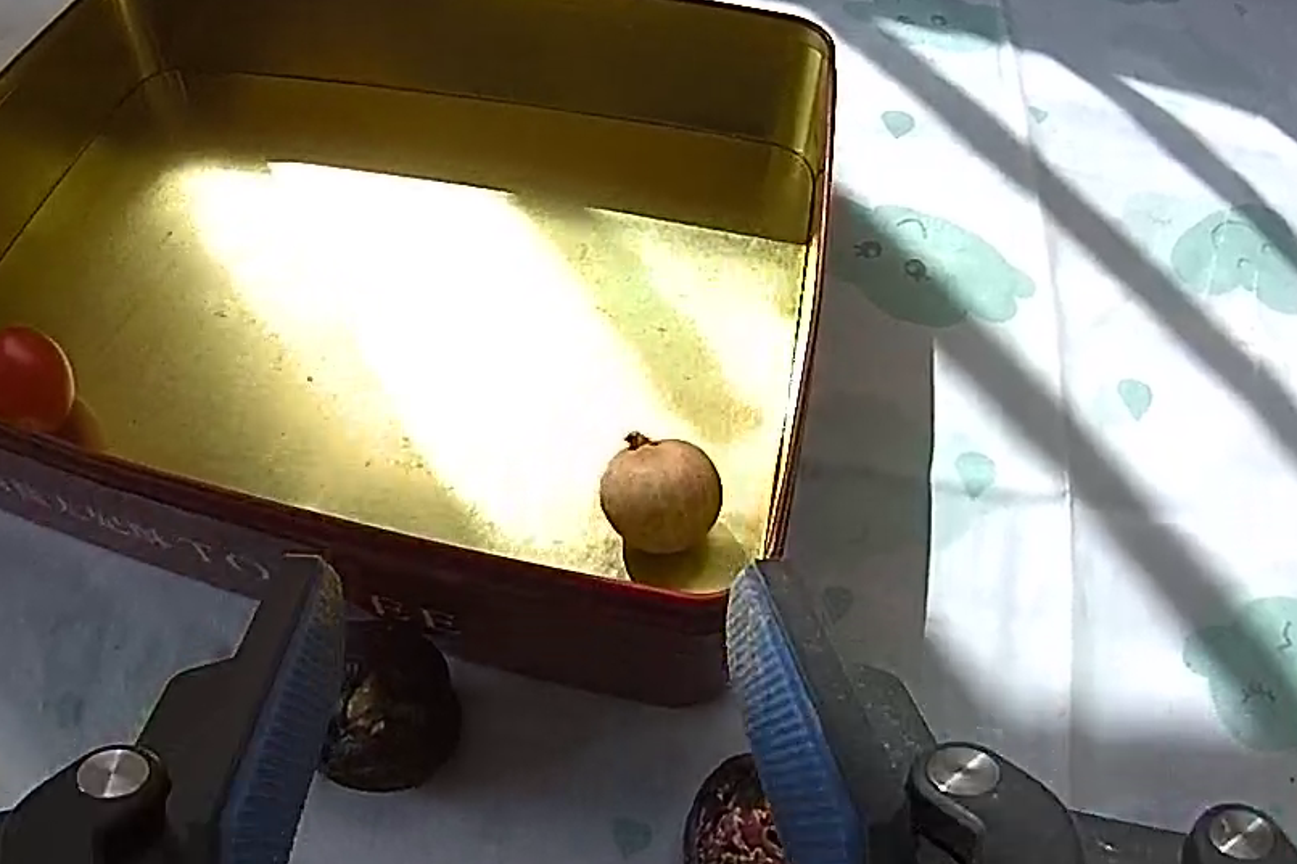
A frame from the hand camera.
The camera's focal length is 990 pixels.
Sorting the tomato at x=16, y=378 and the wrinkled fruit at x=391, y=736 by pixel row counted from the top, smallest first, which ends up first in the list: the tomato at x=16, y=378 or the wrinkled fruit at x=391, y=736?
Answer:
the tomato
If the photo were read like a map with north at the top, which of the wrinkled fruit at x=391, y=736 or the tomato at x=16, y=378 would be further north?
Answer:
the tomato
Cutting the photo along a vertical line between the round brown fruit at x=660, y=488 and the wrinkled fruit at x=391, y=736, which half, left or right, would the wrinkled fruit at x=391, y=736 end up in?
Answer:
left
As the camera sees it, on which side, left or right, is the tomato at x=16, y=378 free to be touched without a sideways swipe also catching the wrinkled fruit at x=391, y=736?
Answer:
left
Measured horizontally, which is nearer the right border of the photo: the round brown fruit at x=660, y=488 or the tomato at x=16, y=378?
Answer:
the round brown fruit
